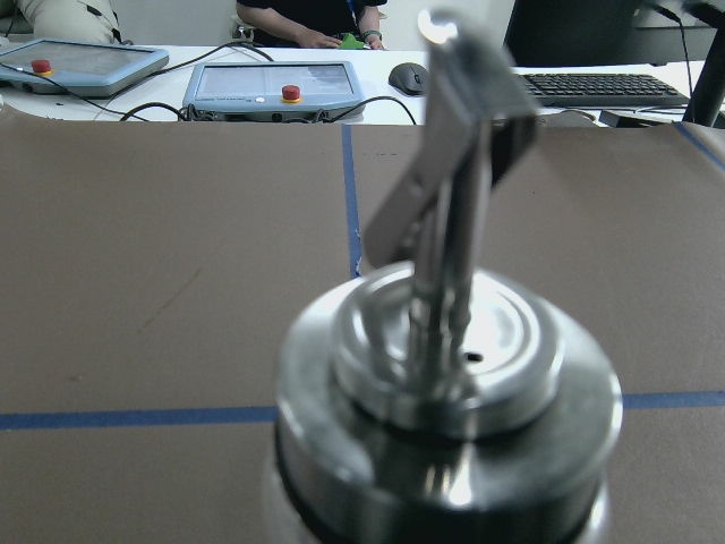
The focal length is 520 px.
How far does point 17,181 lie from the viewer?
469 mm

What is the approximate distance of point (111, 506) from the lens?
0.787ft

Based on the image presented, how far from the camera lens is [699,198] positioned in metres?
0.503

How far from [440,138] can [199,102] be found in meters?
0.806

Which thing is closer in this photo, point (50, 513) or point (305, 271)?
point (50, 513)

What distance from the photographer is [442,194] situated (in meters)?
0.124

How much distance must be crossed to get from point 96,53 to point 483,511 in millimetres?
1140

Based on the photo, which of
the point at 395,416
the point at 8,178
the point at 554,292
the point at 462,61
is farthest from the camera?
the point at 8,178

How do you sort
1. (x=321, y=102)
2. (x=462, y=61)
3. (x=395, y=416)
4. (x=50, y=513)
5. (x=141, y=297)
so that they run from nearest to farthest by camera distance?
(x=462, y=61) → (x=395, y=416) → (x=50, y=513) → (x=141, y=297) → (x=321, y=102)

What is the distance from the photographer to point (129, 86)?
3.130ft

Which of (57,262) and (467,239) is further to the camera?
(57,262)

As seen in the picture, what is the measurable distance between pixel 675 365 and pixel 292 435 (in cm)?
28.1

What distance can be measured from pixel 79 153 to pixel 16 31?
1152mm

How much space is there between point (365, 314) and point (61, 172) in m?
0.443

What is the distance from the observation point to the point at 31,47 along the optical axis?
3.386 feet

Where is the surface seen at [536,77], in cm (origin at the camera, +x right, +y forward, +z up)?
(34.3, 104.2, 38.3)

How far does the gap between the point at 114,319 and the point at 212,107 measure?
57.9 centimetres

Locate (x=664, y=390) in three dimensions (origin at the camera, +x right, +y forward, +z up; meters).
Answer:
(0.179, 0.311, -0.071)

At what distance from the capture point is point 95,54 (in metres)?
1.003

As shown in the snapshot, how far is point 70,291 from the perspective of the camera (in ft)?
1.166

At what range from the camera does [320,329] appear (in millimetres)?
168

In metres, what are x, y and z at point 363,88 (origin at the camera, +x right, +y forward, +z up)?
(-0.001, 1.007, 0.348)

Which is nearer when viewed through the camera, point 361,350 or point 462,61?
point 462,61
